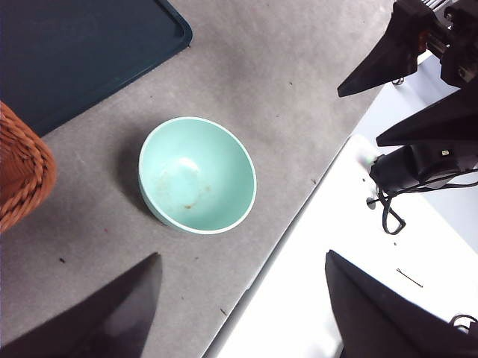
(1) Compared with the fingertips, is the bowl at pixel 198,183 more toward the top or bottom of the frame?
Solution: The bowl at pixel 198,183 is closer to the top edge than the fingertips.
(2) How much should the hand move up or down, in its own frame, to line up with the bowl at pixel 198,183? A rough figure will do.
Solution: Shift 7 cm down.
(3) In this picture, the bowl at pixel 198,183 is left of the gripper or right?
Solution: Pretty sure it's left.
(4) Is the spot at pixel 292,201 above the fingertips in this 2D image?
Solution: Yes.
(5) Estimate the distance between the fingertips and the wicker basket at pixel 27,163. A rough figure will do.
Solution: I estimate 21 cm.
